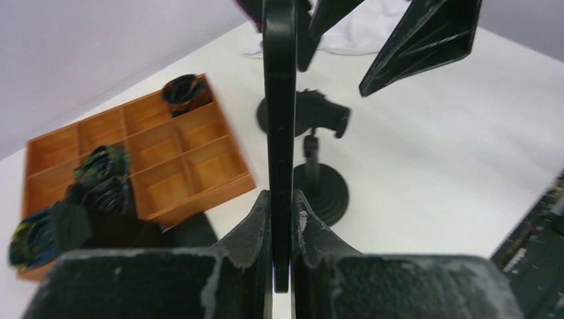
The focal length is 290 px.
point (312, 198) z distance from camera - 441 mm
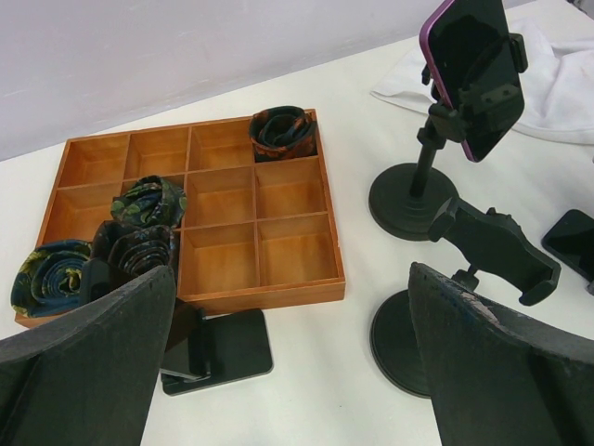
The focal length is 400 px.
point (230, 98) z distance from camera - 641 mm
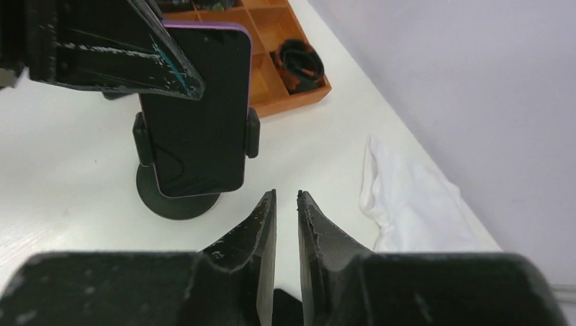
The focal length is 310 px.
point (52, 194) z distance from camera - 367 mm
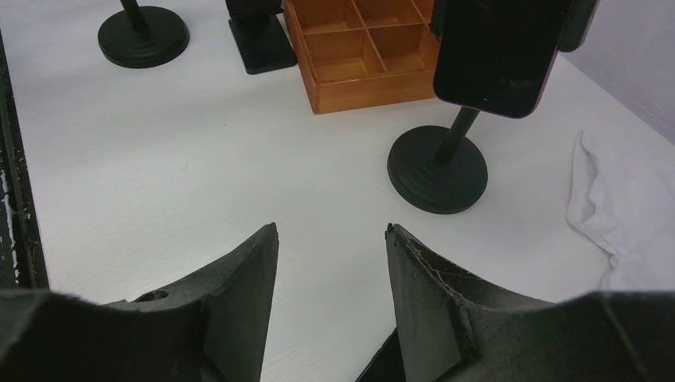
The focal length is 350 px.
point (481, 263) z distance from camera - 341 mm
